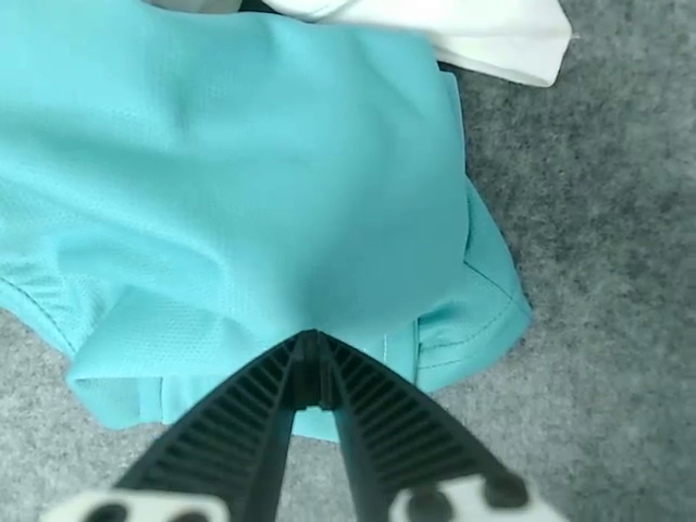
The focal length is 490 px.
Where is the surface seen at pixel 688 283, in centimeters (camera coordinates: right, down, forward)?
(11.9, 0.7, 17.0)

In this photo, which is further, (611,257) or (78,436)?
(78,436)

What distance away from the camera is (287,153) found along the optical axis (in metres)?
0.127

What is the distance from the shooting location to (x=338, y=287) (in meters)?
0.134

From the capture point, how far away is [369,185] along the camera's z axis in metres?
0.133

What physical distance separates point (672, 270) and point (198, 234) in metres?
0.157

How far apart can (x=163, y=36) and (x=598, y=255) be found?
0.496 feet

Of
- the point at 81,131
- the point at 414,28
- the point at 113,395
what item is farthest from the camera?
the point at 113,395

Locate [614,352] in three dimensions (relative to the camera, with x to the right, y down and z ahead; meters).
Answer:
(0.096, 0.032, 0.176)

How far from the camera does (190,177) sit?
0.396 ft

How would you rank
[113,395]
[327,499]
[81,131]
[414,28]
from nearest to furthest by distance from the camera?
[81,131] < [414,28] < [113,395] < [327,499]

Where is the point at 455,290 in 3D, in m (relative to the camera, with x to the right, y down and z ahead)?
(0.036, 0.009, 0.160)

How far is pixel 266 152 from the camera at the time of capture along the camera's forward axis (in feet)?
0.414

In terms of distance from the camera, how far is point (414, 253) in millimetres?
143

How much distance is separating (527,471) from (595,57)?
0.149m

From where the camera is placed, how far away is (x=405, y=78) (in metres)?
0.142

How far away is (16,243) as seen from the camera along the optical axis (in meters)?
0.144

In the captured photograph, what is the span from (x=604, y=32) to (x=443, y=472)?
0.153m

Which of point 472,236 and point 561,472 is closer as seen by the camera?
point 472,236

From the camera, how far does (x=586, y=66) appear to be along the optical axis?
0.534 feet

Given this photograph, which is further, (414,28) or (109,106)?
(414,28)

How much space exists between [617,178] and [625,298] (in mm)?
42

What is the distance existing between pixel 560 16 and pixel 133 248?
14.5cm
